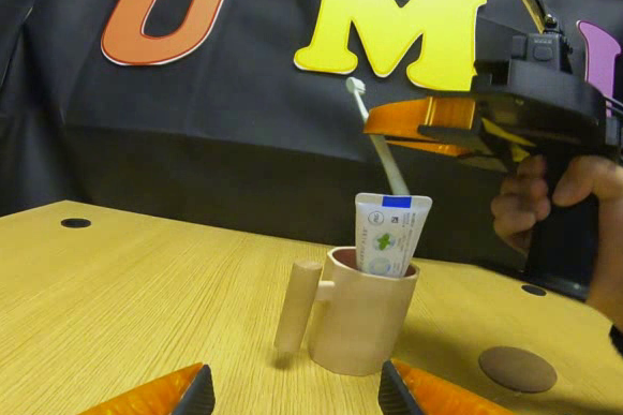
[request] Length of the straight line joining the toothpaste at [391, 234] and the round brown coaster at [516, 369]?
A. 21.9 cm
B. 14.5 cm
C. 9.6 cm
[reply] A.
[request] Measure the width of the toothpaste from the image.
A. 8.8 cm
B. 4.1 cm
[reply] B.
